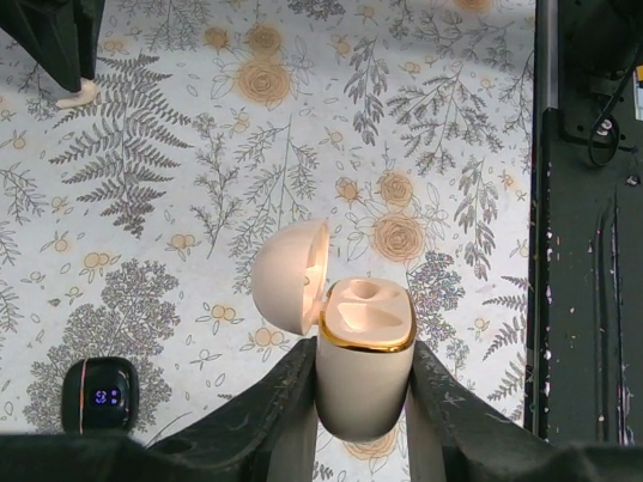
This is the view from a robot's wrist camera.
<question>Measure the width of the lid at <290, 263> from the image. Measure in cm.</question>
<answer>1.7 cm</answer>
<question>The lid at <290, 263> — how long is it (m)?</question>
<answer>0.024 m</answer>
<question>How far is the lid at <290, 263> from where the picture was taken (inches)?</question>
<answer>4.5 in</answer>
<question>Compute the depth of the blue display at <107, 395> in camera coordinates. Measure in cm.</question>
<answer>31.9 cm</answer>
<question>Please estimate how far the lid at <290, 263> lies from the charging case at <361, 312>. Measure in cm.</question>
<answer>1.9 cm</answer>
